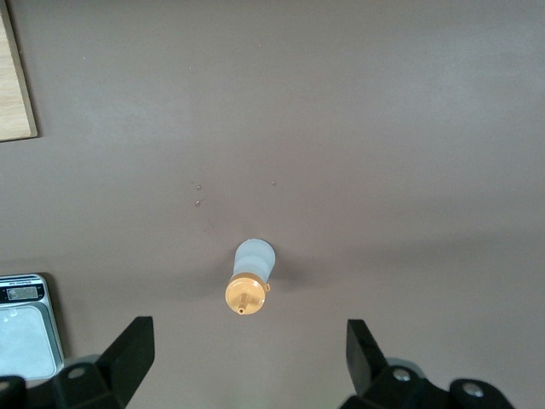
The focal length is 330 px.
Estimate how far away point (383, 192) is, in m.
0.56
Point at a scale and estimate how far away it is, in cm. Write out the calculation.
Pixel: (31, 351)
Endpoints: (31, 274), (31, 380)
Size in the image = 380 - 274 = 106 px
Actual size: about 19.9 cm
Distance = focal length * actual size / size in the image = 330 * 19.9 / 106 = 62.0 cm
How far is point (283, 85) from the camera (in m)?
0.53
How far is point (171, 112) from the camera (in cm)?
54.7
